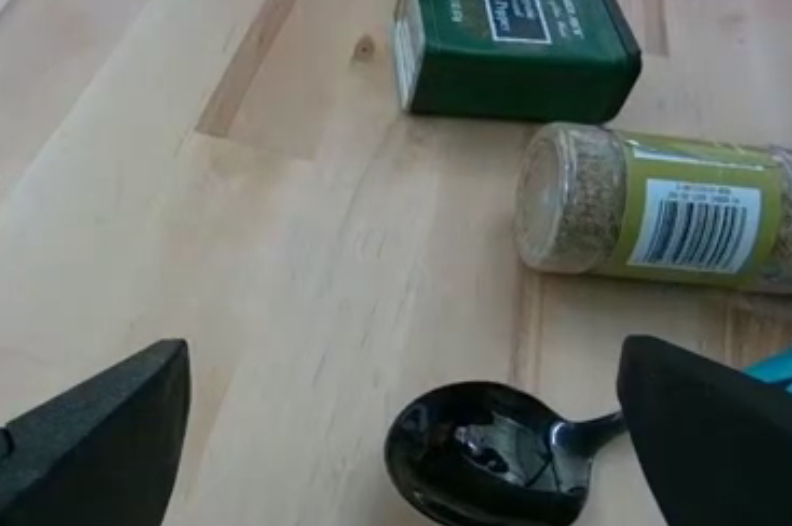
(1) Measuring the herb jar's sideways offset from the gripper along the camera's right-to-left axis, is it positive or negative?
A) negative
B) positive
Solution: A
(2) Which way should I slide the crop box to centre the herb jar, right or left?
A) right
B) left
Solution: A
